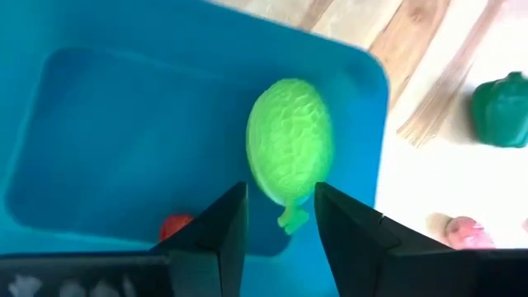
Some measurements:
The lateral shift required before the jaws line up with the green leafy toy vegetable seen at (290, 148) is 4 mm to the right.
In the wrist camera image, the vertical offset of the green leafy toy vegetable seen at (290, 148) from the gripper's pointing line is 8 mm up.
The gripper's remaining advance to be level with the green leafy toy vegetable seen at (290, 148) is 30 mm.
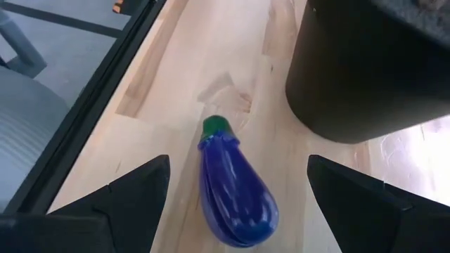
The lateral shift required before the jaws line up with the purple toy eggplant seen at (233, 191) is 5 mm to the left.
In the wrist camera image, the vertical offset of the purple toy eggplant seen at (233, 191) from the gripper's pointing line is 13 mm down.
